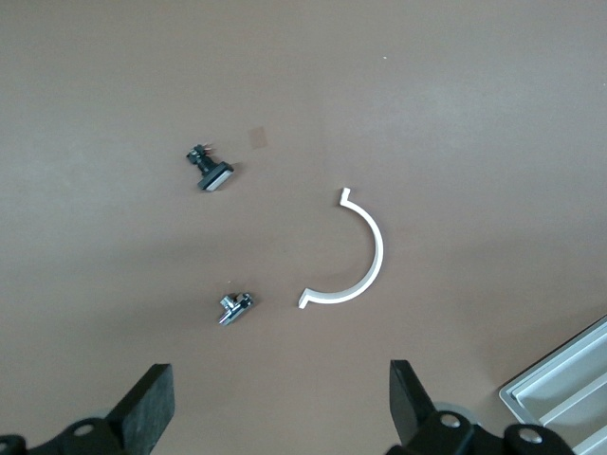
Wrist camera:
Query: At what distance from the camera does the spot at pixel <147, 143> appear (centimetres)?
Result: 54.2 centimeters
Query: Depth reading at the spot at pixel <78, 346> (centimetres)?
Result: 59.1 centimeters
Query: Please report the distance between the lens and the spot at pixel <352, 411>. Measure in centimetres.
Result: 61.1 centimeters
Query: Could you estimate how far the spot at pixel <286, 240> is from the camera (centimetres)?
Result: 56.6 centimeters
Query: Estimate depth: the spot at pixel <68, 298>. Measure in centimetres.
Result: 57.9 centimeters
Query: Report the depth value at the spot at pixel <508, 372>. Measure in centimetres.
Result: 60.1 centimeters
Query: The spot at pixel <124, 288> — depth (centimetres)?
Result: 57.7 centimeters
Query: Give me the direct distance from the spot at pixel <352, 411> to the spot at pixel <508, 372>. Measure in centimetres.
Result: 26.7 centimeters
